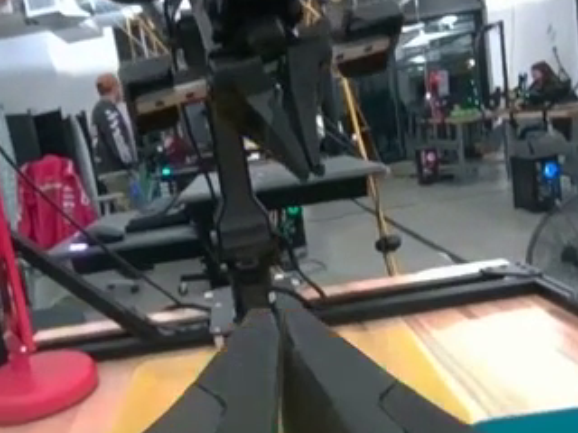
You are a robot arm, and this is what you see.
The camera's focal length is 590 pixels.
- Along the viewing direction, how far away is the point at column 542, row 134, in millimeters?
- 5481 mm
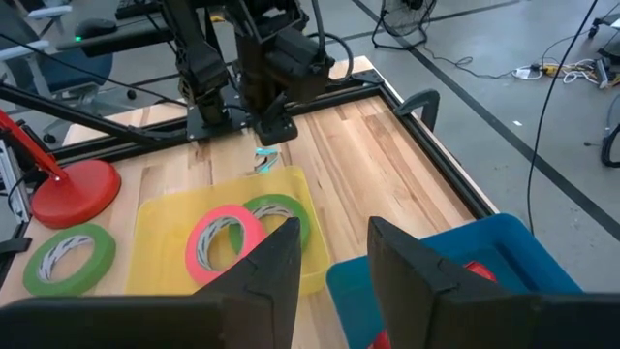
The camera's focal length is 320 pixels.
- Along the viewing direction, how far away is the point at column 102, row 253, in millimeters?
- 477 mm
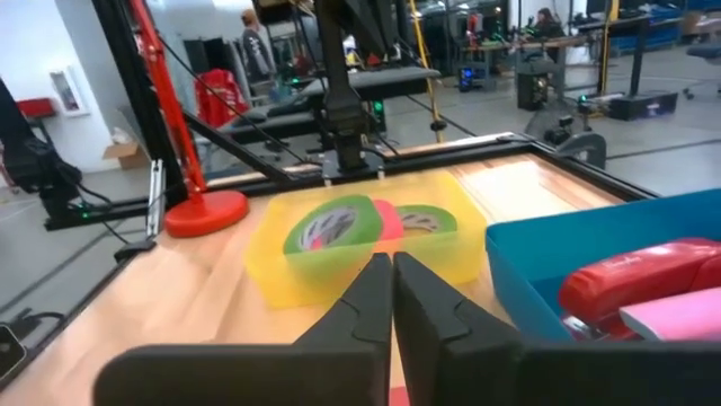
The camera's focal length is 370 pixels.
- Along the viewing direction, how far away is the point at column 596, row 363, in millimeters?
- 35 mm
